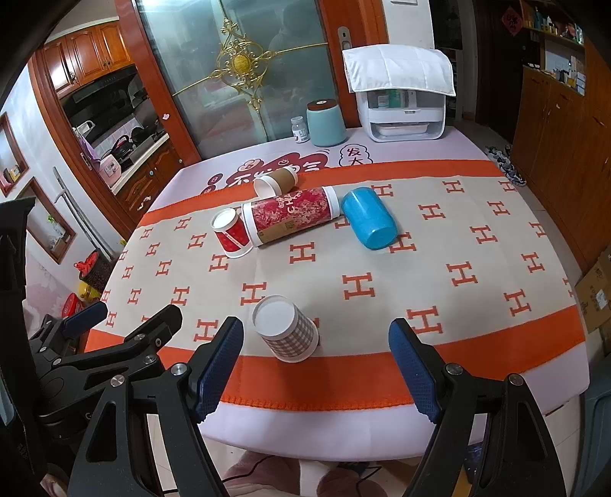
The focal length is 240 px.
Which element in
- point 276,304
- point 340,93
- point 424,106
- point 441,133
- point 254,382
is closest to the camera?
point 276,304

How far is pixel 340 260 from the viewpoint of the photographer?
0.39m

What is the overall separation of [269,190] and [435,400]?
486mm

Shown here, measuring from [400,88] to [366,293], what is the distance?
20.15 inches

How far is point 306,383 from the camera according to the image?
27.9 centimetres

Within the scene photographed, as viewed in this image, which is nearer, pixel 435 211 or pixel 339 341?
pixel 339 341

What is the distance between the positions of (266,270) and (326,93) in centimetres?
67.1

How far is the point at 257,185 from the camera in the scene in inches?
19.43

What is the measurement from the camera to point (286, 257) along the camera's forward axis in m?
0.41

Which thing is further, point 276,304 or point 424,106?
point 424,106

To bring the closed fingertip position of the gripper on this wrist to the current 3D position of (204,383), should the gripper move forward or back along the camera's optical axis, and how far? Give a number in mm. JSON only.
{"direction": "back", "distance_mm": 55}

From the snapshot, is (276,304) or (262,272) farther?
(262,272)

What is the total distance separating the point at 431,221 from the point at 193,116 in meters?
0.91

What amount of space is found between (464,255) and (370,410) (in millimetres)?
285

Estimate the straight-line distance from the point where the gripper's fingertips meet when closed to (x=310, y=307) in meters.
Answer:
0.22

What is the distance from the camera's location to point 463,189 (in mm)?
435

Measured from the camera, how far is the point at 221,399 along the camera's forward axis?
0.28 m

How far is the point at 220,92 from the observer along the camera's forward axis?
63.4cm

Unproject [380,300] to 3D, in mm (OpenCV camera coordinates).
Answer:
(93, 55, 330)

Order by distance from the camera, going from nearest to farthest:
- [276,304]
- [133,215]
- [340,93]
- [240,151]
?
1. [276,304]
2. [340,93]
3. [240,151]
4. [133,215]

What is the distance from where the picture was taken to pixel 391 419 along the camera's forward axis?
229 millimetres

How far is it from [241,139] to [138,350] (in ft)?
3.01

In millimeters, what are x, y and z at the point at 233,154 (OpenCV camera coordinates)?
(-308, -403, 772)

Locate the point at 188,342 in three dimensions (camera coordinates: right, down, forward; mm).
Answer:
(-221, 138, 344)

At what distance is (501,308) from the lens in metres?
0.27

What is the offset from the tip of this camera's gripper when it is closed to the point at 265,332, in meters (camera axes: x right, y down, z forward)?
(-0.058, 0.040, 0.119)

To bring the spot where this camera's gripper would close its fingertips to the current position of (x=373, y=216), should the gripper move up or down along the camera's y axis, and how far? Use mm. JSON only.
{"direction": "up", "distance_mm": 108}
